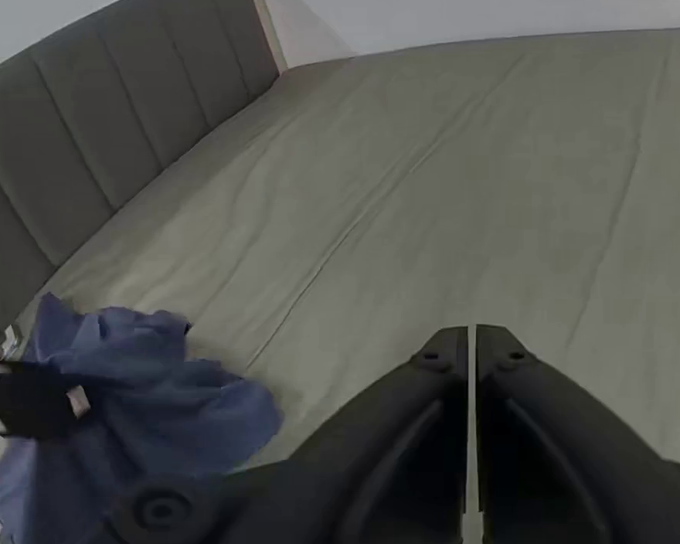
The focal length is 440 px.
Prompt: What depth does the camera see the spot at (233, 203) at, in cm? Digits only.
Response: 67.3

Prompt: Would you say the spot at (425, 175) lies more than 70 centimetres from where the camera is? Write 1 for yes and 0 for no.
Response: 0

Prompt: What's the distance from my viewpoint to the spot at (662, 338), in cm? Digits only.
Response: 27.7

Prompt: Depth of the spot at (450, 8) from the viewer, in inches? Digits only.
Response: 33.7

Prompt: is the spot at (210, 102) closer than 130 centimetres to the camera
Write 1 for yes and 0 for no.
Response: 1

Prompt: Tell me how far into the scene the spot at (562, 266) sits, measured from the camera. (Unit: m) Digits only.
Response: 0.367

